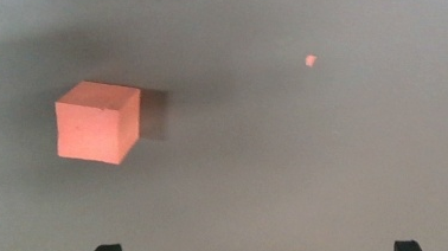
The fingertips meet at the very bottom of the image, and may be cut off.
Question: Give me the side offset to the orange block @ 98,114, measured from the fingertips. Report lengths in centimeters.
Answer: Roughly 16.5 cm to the left for the orange block @ 98,114.

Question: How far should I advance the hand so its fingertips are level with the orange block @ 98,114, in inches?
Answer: 10.5 in from the fingertips.

